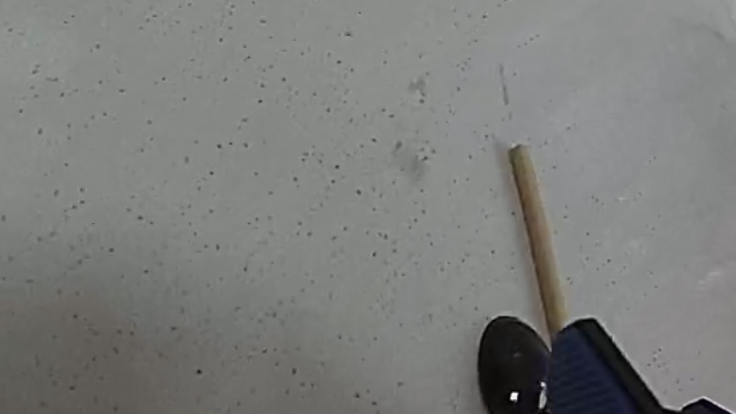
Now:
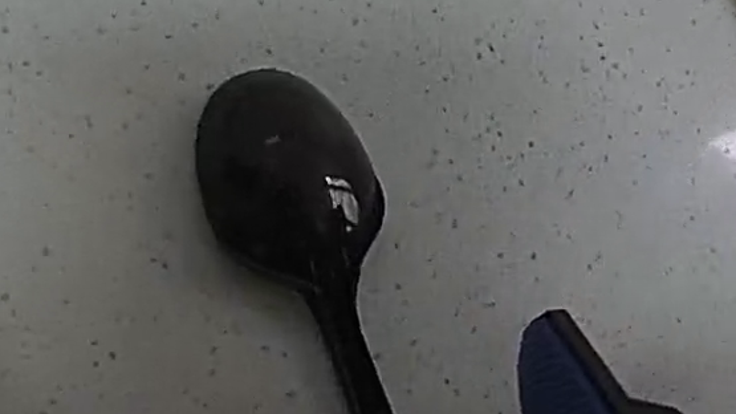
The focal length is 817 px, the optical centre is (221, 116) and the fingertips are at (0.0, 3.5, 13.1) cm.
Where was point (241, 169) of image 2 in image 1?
[499, 366]
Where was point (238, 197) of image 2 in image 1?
[495, 381]
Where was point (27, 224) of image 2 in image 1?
[391, 365]
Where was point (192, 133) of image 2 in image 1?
[478, 341]
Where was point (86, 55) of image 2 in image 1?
[433, 280]
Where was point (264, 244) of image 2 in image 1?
[502, 410]
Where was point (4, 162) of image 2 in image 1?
[386, 327]
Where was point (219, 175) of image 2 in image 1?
[488, 367]
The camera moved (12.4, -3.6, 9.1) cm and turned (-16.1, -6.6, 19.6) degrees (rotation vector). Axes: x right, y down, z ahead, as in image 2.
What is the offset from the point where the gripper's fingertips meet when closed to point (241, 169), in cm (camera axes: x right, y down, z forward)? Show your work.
Same point in image 1: (499, 366)
Lens distortion: too large to triangulate
Depth by eye ≈ 14.1 cm
Right of the camera = (x - centre x) * depth / focal length = (241 - 221) * 14.1 / 817 = 0.3 cm
Down from the camera = (y - centre y) * depth / focal length = (169 - 116) * 14.1 / 817 = 0.9 cm
Offset = (right, down, depth) - fingertips = (0.3, 0.9, 14.1) - (0.0, 3.5, 13.1) = (0.3, -2.6, 1.0) cm
Is that point where the fingertips would close? no
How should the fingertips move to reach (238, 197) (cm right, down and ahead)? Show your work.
Same point in image 1: (495, 381)
Lens distortion: too large to triangulate
Depth by eye ≈ 14.0 cm
Right of the camera = (x - centre x) * depth / focal length = (238 - 221) * 14.0 / 817 = 0.3 cm
Down from the camera = (y - centre y) * depth / focal length = (197 - 116) * 14.0 / 817 = 1.4 cm
Offset = (right, down, depth) - fingertips = (0.3, 1.4, 14.0) - (0.0, 3.5, 13.1) = (0.3, -2.1, 0.9) cm
Is that point where the fingertips would close? maybe
